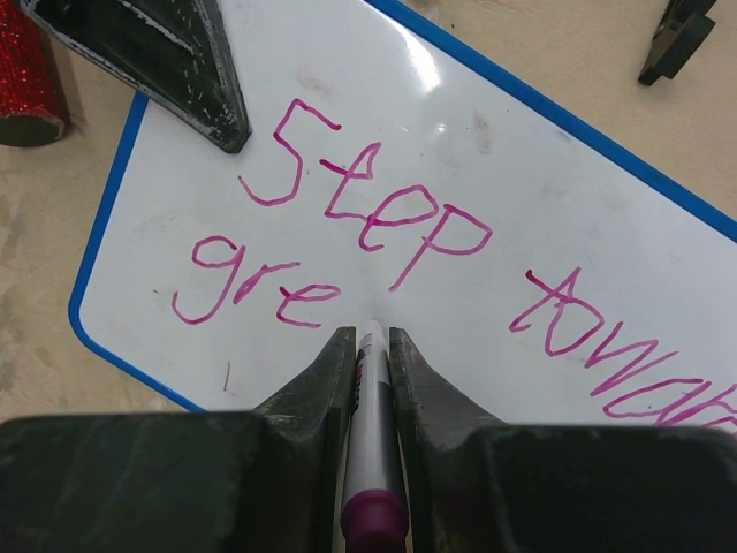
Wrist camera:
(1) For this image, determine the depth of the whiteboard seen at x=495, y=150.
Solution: 16.5 cm
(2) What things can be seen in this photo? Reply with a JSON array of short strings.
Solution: ["whiteboard with a blue edge", "pink handwriting", "white marker with a purple end", "dark gripper jaws", "worn black object", "sparkly red object", "small black object"]
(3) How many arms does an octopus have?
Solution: An octopus has eight arms.
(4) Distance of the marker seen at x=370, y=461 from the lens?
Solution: 8.5 cm
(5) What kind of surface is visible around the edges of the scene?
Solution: It is a tan or beige surface with some darker marks and stains on it.
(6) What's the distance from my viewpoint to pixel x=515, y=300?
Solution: 18.4 cm
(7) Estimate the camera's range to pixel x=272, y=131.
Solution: 17.9 cm
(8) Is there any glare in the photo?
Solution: Yes, there is a bright patch of reflected light near the top of the shiny white surface.
